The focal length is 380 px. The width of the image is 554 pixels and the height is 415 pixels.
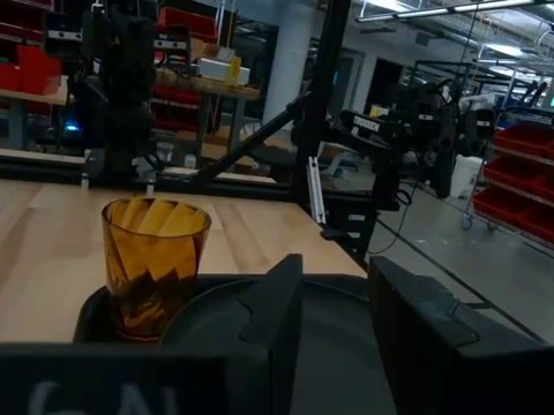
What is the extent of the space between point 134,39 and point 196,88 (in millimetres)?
1935

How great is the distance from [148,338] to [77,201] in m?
0.371

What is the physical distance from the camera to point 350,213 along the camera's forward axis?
2.838ft

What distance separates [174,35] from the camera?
0.550m

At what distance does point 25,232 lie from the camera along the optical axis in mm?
507

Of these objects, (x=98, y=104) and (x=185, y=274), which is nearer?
(x=185, y=274)

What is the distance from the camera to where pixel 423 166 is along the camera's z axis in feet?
2.583

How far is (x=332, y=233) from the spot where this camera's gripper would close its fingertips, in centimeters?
59.1

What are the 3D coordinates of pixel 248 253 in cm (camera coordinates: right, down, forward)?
(-4.0, 6.8, 56.2)

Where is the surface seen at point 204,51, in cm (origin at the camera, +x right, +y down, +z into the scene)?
(-48.0, -105.6, 257.4)

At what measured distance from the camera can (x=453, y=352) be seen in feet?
0.194

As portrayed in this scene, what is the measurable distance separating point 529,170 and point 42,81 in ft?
11.623

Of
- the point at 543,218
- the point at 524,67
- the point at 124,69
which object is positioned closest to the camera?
the point at 124,69

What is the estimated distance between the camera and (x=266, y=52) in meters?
5.003

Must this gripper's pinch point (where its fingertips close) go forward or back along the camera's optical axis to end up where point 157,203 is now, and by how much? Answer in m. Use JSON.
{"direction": "forward", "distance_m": 0.261}

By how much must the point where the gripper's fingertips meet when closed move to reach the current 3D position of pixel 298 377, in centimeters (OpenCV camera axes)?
(0.0, 13.2, 22.3)

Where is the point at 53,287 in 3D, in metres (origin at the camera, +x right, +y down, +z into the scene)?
(-0.231, 0.084, 0.406)

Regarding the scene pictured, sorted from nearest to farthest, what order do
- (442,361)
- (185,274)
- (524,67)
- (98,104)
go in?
(442,361) → (185,274) → (98,104) → (524,67)

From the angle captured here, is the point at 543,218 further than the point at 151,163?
Yes

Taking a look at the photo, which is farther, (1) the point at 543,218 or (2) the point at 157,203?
(1) the point at 543,218

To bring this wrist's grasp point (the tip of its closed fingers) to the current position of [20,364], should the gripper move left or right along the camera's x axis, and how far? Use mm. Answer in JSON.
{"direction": "left", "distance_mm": 42}

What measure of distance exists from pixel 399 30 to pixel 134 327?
5561 millimetres

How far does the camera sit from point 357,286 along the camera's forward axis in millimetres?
488

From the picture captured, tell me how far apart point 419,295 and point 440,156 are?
74.6cm

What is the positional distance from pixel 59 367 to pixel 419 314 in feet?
0.196

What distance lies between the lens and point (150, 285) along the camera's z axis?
12.59 inches

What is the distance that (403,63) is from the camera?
5038 mm
